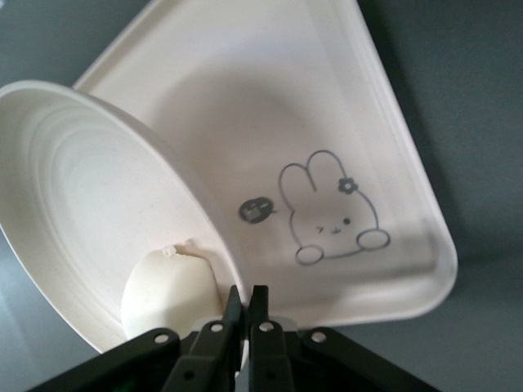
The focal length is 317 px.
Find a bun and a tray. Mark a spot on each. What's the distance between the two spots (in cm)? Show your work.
Bun: pixel (167, 290), depth ≈ 17.1 cm
Tray: pixel (327, 106), depth ≈ 16.0 cm
Difference across the image ≈ 12.8 cm
Depth difference = 17.1 - 16.0 = 1.1 cm
Distance = √(difference across the image² + depth difference²) = √(12.8² + 1.1²) = 12.8 cm
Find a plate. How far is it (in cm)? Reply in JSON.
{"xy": [82, 204], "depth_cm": 21.4}
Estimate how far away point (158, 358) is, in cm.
10.4
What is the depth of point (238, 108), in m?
0.18
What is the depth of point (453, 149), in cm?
14.2
